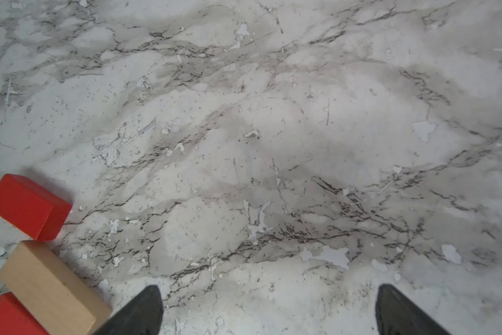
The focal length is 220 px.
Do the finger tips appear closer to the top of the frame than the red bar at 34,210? No.
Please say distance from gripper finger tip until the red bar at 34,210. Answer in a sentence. The red bar at 34,210 sits 0.201 m from the gripper's fingertips.
